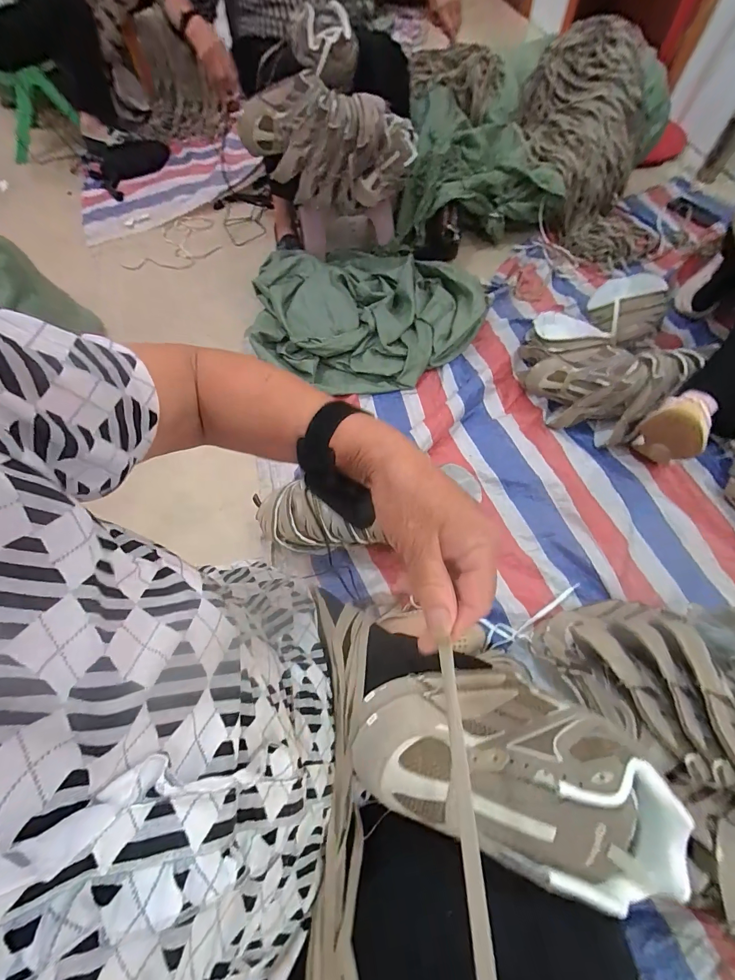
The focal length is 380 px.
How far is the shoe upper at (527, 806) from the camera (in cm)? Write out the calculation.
Edges: (357, 714), (691, 886)
True size ≈ 30.3 cm
Size in pixels = √((691 - 357)² + (886 - 714)²) = 376 px
Depth = focal length × true size / size in pixels = 380 × 30.3 / 376 = 30.6 cm
